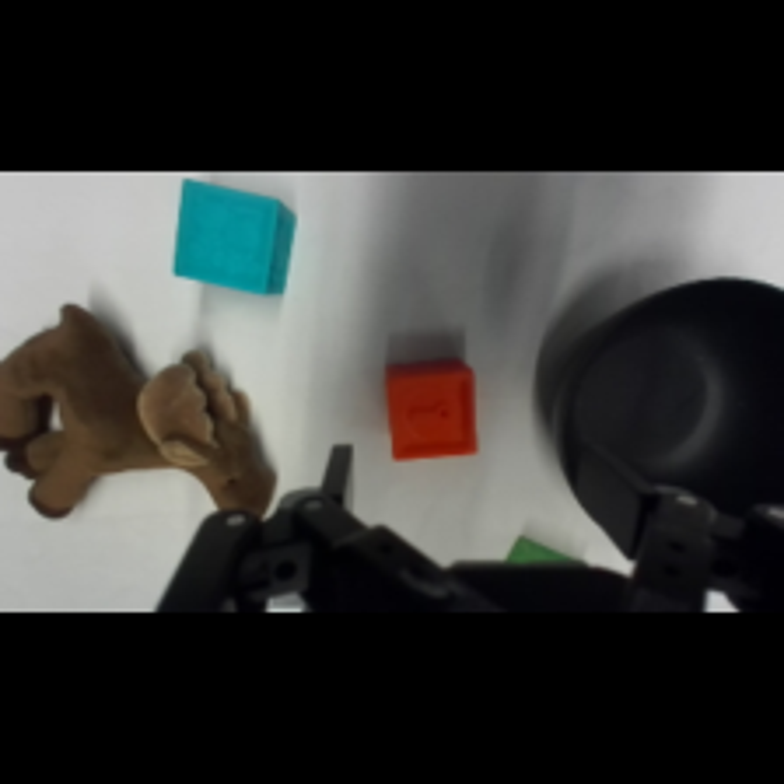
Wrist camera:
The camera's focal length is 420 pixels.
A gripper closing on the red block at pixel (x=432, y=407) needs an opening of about 5.6 centimetres.
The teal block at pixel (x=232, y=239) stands 4.8 centimetres high.
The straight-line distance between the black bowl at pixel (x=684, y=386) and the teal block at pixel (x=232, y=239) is 33.6 centimetres.
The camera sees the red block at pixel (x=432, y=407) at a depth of 27.4 centimetres.
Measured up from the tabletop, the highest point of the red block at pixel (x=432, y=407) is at 5.5 centimetres.
